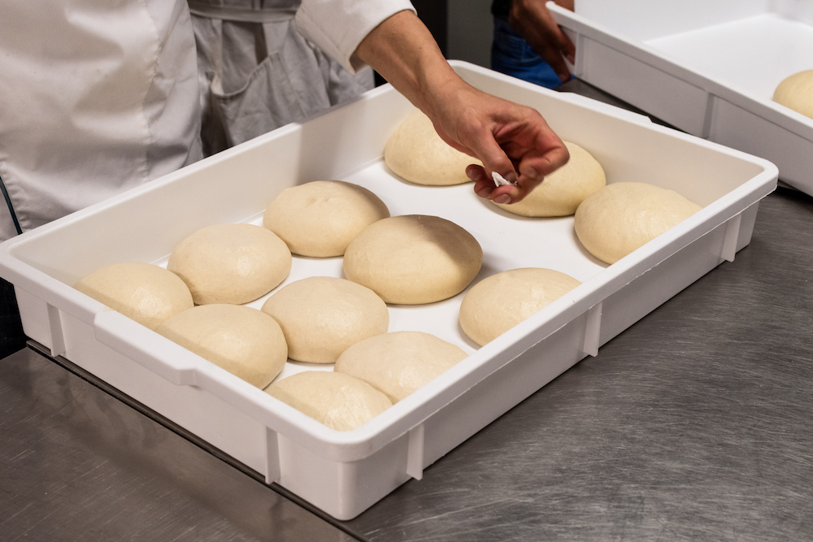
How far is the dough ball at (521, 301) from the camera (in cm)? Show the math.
Edge pixels: (464, 333), (561, 272)
Physical size ~ 9.6 cm
Size in pixels = sqrt((561 - 464)**2 + (333 - 272)**2) = 115 px
Focal length ~ 1860 px
Distance from the camera = focal length * physical size / size in pixels = 1860 * 9.6 / 115 = 155.3 cm
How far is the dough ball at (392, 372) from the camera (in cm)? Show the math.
Edge pixels: (334, 369), (466, 354)
Physical size ~ 10.8 cm
Size in pixels = sqrt((466 - 334)**2 + (369 - 354)**2) = 133 px
Distance from the camera = focal length * physical size / size in pixels = 1860 * 10.8 / 133 = 151.0 cm
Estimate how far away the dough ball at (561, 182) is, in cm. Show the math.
Edge pixels: (518, 214), (586, 151)
Physical size ~ 8.6 cm
Size in pixels = sqrt((586 - 518)**2 + (214 - 151)**2) = 93 px
Distance from the camera = focal length * physical size / size in pixels = 1860 * 8.6 / 93 = 172.0 cm
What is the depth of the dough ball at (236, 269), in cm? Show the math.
Edge pixels: (167, 264), (291, 264)
Physical size ~ 10.9 cm
Size in pixels = 291 - 167 = 124 px
Distance from the camera = focal length * physical size / size in pixels = 1860 * 10.9 / 124 = 163.5 cm
